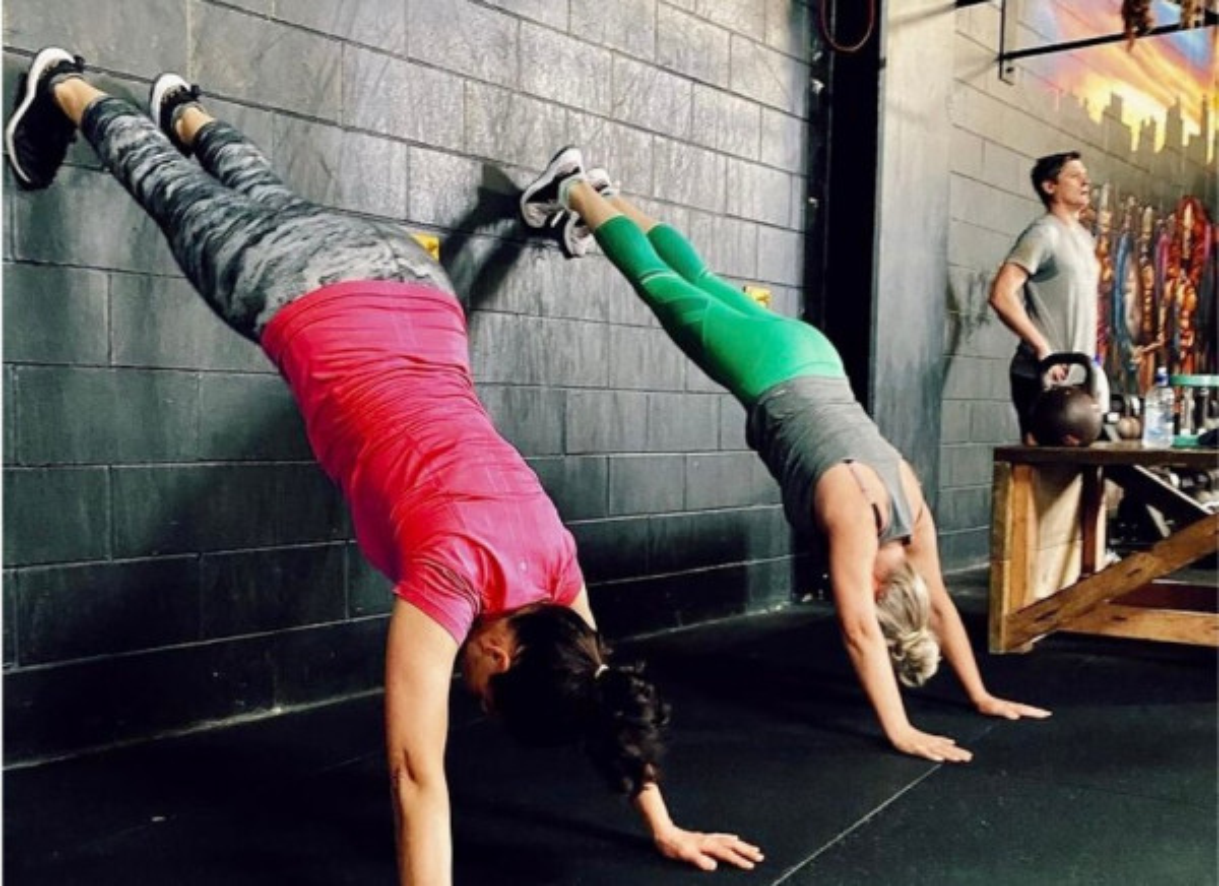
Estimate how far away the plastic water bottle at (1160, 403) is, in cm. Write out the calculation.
Endpoints: (1158, 368), (1158, 448)
Actual span: about 28.6 cm
Apparent span = 448 - 368 = 80 px
Focal length: about 1130 px
Depth = focal length * actual span / apparent span = 1130 * 28.6 / 80 = 404.0 cm
